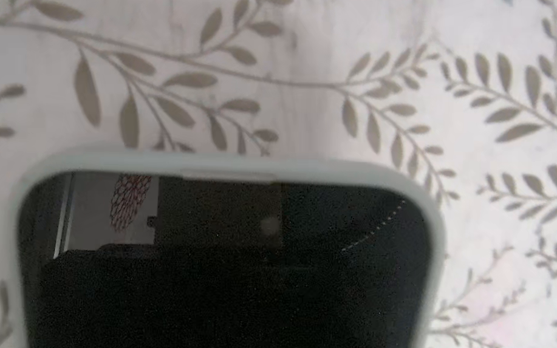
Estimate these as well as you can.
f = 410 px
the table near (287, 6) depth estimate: 8.5 centimetres.
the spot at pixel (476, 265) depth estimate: 11.5 centimetres.
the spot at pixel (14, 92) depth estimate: 6.9 centimetres.
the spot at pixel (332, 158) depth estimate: 9.4 centimetres.
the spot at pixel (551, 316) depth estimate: 12.8 centimetres.
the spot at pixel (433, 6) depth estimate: 9.7 centimetres.
